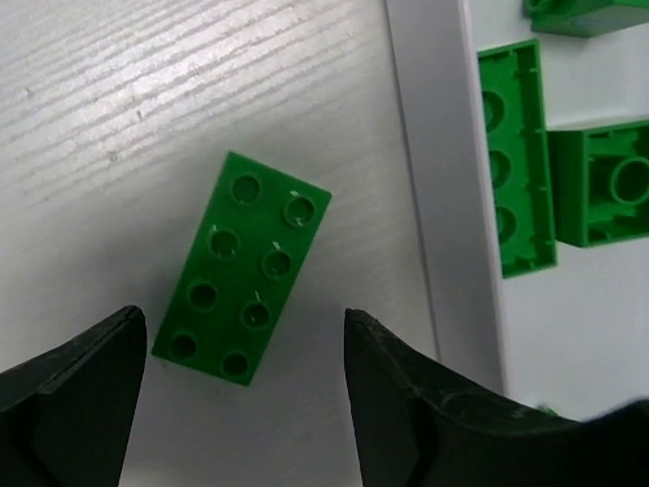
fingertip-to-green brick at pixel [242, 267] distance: 1.6 centimetres
